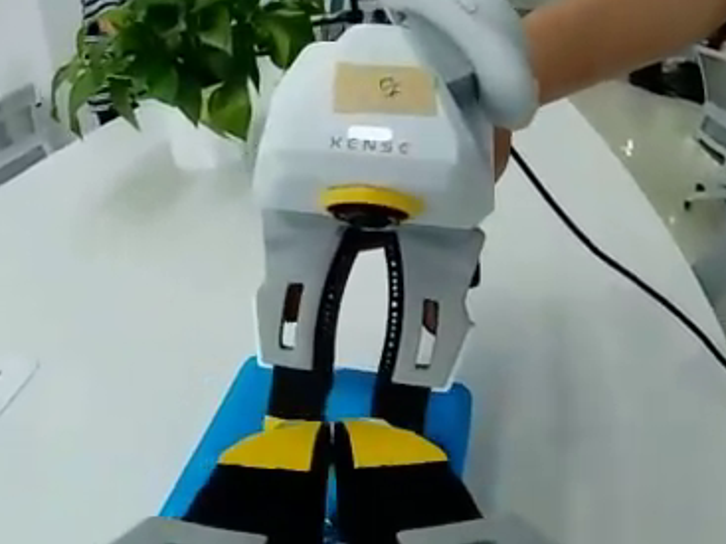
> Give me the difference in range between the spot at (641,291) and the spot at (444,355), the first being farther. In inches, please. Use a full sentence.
Subtracting the depth of the spot at (444,355) from that of the spot at (641,291) gives 6.1 inches.
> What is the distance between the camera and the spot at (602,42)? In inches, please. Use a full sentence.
Along the camera's viewing axis, the spot at (602,42) is 6.4 inches out.
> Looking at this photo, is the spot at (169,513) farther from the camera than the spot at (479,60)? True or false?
True.
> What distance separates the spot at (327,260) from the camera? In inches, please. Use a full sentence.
The spot at (327,260) is at a depth of 6.4 inches.
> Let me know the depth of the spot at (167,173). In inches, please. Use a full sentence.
The spot at (167,173) lies at roughly 23.4 inches from the camera.
